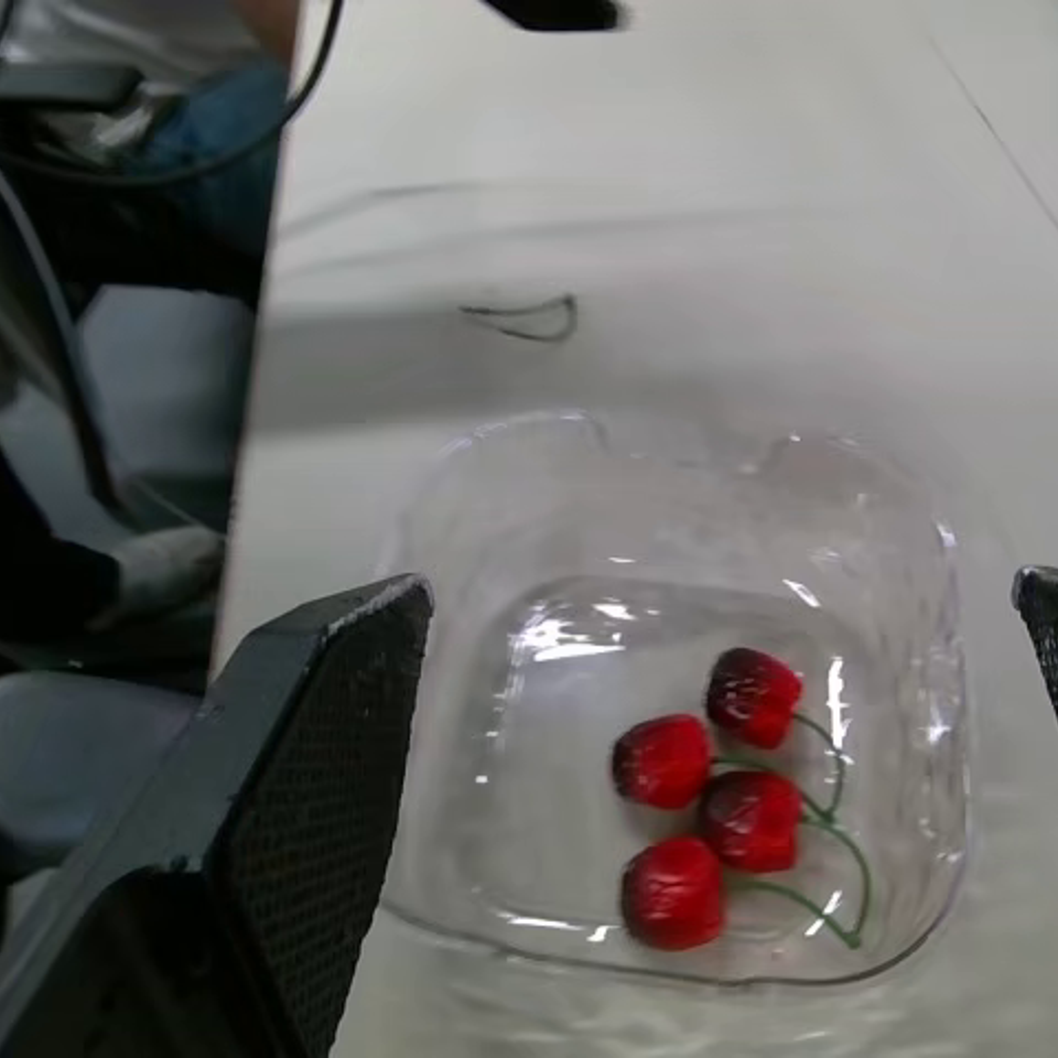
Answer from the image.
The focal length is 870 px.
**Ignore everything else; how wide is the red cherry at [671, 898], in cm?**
2.8

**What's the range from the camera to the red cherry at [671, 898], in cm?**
23.0

